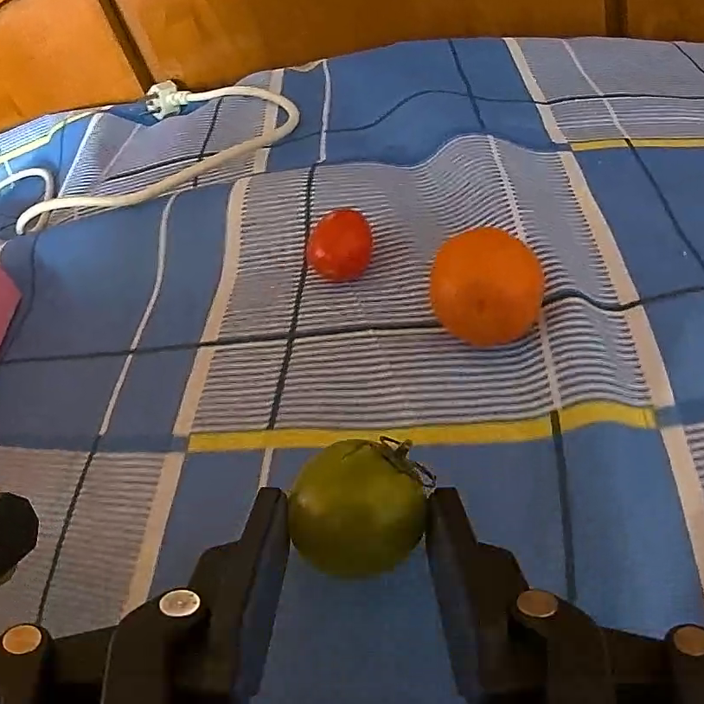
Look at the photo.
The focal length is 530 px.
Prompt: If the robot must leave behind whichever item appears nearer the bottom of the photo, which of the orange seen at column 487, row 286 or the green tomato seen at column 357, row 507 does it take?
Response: the orange

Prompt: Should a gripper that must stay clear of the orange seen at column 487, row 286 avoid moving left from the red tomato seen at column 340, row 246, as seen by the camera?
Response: no

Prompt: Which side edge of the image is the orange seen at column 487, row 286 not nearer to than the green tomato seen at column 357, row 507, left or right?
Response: left

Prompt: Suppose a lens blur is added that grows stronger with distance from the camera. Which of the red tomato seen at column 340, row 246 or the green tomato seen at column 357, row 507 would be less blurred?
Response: the green tomato

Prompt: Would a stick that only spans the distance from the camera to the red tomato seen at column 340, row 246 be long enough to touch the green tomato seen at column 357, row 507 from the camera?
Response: yes

